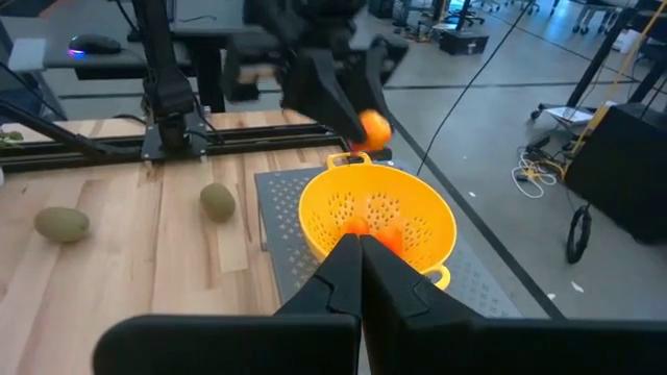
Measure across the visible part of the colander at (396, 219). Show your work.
Physical span ≈ 15.4 cm
Edges: (300, 197), (455, 233)
Span in pixels = √((455 - 300)² + (233 - 197)²) = 159 px
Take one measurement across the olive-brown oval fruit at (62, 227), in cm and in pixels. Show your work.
Physical span ≈ 5.2 cm
Edges: (62, 207), (62, 242)
Span in pixels = 242 - 207 = 35 px
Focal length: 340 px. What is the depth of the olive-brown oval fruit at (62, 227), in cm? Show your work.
Depth = focal length · physical span / span in pixels = 340 · 5.2 / 35 = 50.5 cm
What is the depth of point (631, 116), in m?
1.859
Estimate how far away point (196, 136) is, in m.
0.734
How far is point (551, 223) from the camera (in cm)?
197.7
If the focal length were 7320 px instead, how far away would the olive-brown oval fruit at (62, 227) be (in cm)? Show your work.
Depth = focal length · physical span / span in pixels = 7320 · 5.2 / 35 = 1087.5 cm
